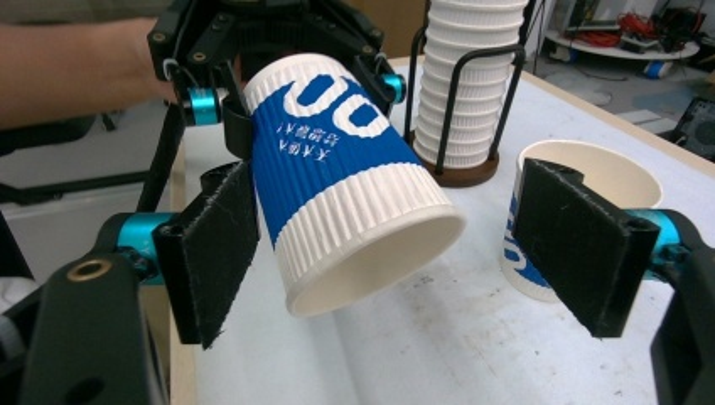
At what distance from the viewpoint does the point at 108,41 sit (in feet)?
0.85

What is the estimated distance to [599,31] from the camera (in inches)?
108.34

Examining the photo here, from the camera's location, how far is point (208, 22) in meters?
0.19

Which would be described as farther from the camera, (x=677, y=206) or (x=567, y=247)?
(x=677, y=206)

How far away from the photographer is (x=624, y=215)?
0.247 ft

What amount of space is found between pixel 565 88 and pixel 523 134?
237.2cm

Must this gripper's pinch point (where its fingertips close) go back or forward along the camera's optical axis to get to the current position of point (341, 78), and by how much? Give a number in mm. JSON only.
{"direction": "forward", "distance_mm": 36}

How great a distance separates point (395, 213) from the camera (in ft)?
0.34

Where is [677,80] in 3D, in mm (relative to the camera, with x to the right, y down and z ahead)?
(2234, -855, 2533)

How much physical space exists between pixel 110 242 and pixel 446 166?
319mm

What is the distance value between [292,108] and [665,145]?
1.586ft

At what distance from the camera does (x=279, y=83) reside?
146 millimetres

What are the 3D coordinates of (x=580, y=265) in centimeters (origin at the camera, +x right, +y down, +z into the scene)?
(5.0, 1.4, 8.2)

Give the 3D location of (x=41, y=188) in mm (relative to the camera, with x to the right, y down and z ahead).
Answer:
(-1151, -54, 1325)

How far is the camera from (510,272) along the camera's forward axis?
0.868 feet

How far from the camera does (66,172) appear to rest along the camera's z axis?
147.6 cm

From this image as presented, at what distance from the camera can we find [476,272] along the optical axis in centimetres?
27.6

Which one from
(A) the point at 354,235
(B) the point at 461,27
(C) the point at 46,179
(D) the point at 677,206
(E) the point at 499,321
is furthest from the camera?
(C) the point at 46,179

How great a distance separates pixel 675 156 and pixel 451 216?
0.45 meters

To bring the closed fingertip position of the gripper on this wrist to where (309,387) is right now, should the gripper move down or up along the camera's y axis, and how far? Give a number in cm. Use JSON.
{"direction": "down", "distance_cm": 9.8}

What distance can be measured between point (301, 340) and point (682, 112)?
9.150 ft

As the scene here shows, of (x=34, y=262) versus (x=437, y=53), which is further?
(x=34, y=262)

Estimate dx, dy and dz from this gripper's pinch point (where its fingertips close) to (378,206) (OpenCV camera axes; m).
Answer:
(-0.003, -0.007, -0.007)

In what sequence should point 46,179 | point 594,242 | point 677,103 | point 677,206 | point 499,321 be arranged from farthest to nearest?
point 677,103 → point 46,179 → point 677,206 → point 499,321 → point 594,242

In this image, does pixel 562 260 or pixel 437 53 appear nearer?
pixel 562 260

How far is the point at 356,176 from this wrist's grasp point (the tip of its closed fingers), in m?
0.02

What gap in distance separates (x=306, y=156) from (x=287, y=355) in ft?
0.50
